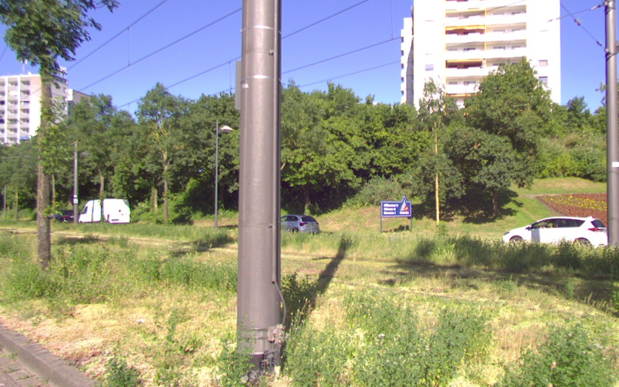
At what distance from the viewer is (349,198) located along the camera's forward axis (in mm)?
39718

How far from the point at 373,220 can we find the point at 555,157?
52.9ft

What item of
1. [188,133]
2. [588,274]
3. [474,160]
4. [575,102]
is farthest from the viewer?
[575,102]

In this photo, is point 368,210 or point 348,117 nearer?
point 368,210

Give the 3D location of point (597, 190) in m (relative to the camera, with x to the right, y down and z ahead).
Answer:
(22.39, -0.23, 34.58)

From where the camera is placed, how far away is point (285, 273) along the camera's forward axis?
1028 centimetres

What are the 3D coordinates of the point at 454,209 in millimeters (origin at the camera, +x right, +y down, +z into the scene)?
(10706, 1132, 33753)

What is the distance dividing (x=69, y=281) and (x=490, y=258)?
869 cm

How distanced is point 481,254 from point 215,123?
120 feet

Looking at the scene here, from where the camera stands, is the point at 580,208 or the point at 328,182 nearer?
the point at 580,208

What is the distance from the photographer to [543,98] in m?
36.5

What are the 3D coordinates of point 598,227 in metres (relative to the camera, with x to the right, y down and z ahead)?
(10.77, 1.25, 16.56)

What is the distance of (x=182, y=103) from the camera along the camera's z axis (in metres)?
30.3

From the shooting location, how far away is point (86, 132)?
36.7 meters

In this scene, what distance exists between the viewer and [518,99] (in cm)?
2755

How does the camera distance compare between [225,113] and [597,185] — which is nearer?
[597,185]

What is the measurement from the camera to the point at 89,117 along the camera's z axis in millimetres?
36662

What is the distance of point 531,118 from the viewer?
27.6 meters

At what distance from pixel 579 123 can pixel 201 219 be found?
39522 millimetres

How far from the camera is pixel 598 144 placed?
3781cm

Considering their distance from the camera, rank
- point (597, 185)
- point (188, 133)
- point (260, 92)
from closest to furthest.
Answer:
point (260, 92) → point (188, 133) → point (597, 185)

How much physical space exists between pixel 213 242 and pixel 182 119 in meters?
13.2

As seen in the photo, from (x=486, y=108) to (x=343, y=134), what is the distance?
1317 cm
